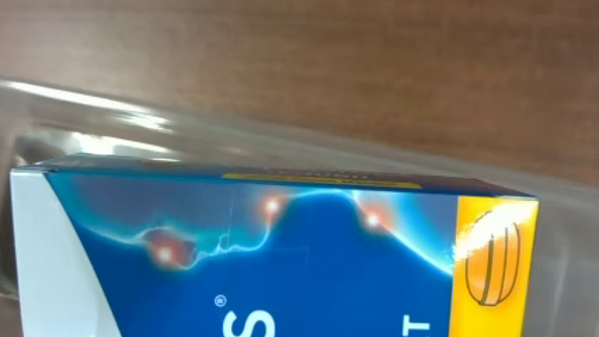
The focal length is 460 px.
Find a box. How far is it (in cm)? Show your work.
Location: (258, 301)
Endpoints: (21, 294), (524, 297)
Size in pixels = √((524 - 21)² + (297 - 294)²) = 503 px
True size ≈ 7.5 cm
Depth = focal length × true size / size in pixels = 460 × 7.5 / 503 = 6.9 cm
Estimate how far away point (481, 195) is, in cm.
6.6
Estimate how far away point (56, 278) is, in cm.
6.7
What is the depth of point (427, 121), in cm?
24.0
